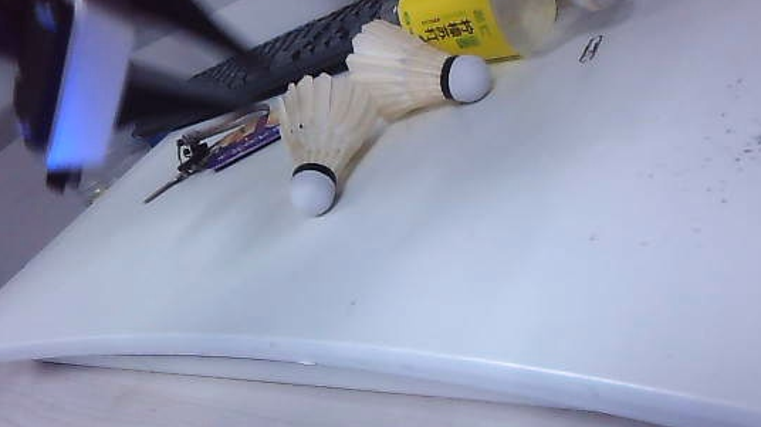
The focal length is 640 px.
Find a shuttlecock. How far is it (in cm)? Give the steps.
Pixel: (408, 75)
Edge pixels: (350, 56), (469, 101)
Size in pixels = √((469 − 350)² + (101 − 56)²) = 127 px
Physical size ≈ 8.0 cm
Depth = focal length × physical size ÷ size in pixels = 640 × 8.0 ÷ 127 = 40.3 cm
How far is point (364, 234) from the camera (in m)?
0.338
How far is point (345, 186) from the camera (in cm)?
39.6
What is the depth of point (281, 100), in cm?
41.0
